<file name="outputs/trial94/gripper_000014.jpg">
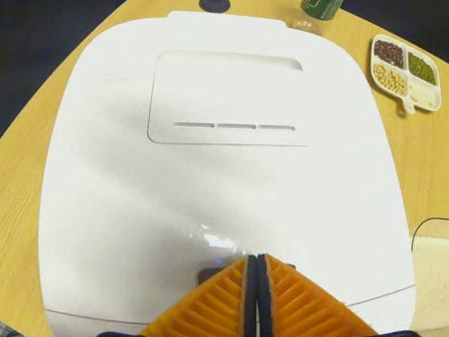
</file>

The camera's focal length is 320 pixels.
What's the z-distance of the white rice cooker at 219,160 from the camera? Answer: about 17.7 centimetres
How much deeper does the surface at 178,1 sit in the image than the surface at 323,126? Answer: about 24.2 centimetres
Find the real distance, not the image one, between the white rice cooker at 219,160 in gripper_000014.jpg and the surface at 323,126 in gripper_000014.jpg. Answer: about 7.1 centimetres
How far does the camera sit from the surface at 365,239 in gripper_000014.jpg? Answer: about 16.6 centimetres
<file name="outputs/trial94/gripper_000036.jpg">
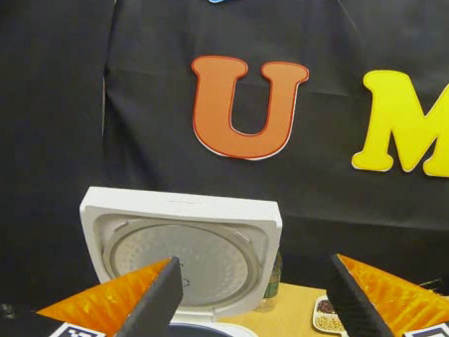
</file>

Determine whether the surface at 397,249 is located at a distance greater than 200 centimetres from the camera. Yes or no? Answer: no
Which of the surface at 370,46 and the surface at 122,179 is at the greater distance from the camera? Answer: the surface at 122,179
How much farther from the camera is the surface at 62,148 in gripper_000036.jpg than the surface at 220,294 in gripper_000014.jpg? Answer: 66.2 centimetres
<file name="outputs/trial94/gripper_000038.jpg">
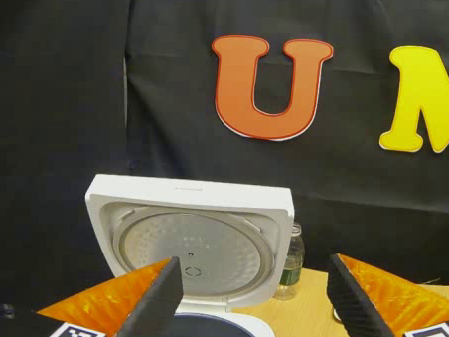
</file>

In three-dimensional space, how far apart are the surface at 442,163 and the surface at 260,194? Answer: about 57.6 centimetres
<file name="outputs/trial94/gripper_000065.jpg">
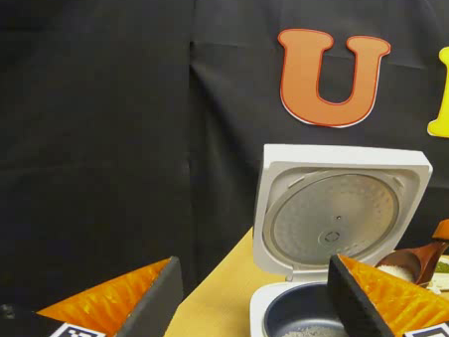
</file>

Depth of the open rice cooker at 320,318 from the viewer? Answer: about 46.3 centimetres
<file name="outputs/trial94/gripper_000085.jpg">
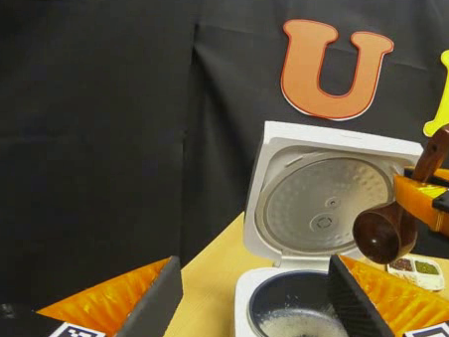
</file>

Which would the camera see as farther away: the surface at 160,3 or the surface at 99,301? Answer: the surface at 160,3
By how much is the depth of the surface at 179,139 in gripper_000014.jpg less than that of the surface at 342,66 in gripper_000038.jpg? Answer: 48.9 centimetres
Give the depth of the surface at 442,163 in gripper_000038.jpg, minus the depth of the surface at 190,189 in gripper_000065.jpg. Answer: -36.8 centimetres
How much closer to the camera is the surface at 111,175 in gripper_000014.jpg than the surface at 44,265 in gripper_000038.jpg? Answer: 60.7 centimetres
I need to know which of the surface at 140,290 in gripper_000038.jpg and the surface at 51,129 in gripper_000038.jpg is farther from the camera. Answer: the surface at 51,129 in gripper_000038.jpg
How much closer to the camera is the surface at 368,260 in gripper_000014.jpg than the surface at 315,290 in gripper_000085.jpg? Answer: 29.5 centimetres
